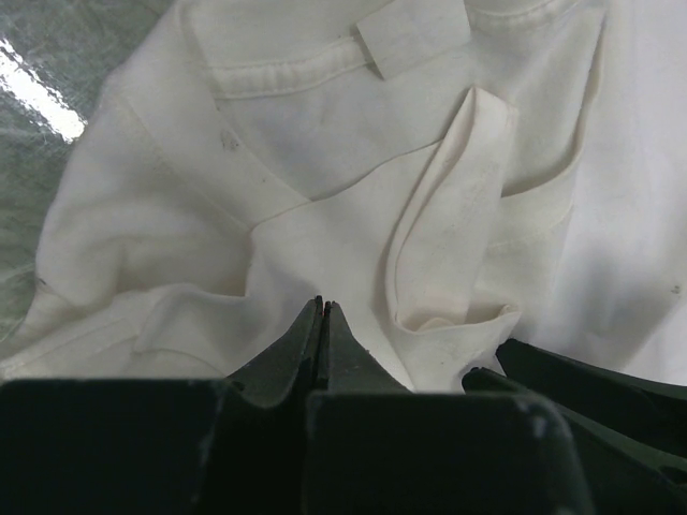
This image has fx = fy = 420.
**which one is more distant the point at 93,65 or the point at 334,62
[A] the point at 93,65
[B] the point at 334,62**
[B]

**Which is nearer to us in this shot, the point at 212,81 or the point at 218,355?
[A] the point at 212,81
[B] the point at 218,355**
[A]

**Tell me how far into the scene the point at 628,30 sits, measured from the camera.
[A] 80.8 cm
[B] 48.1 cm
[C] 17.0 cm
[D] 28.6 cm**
[C]

